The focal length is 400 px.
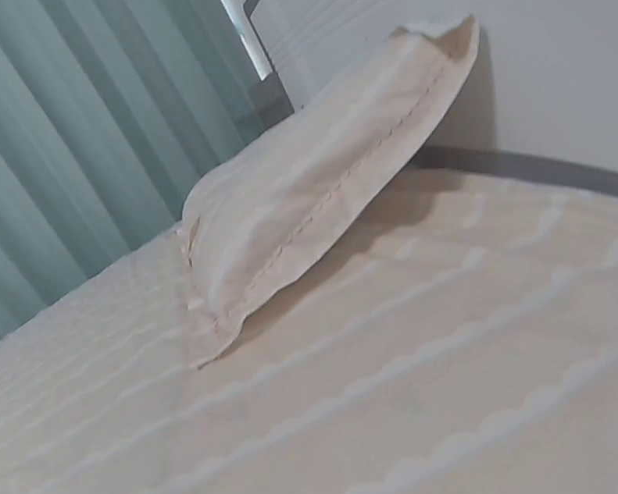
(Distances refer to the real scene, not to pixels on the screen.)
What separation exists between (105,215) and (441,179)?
128.0 centimetres

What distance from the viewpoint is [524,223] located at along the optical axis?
35.8 cm

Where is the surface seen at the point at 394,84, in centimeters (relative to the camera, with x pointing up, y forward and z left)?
(17.5, 43.9, -9.0)

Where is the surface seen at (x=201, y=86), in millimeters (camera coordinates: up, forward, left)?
(603, 1483, 376)

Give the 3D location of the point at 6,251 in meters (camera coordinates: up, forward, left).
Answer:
(0.056, 1.309, 1.122)

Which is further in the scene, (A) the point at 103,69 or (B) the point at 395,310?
(A) the point at 103,69

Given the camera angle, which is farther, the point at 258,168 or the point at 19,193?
the point at 19,193

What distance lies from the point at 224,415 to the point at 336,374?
9.2 centimetres

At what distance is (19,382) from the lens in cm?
59.6

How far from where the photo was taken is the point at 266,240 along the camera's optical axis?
0.416 m

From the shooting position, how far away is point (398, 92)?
0.435 m

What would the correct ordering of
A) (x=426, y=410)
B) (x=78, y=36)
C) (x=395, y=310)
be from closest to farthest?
(x=426, y=410) → (x=395, y=310) → (x=78, y=36)

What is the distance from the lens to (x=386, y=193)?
539mm

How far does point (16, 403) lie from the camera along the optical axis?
0.505 metres

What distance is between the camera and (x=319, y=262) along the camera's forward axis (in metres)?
0.463

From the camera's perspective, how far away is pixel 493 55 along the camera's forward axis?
1.359ft

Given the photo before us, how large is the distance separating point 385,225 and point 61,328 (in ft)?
2.342

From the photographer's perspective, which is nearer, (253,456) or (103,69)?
(253,456)

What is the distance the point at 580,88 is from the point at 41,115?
59.96 inches

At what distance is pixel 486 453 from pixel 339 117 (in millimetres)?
364

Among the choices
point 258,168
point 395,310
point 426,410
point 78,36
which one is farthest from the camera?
point 78,36

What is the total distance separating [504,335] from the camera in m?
0.252

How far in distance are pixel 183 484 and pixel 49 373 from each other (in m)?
0.465
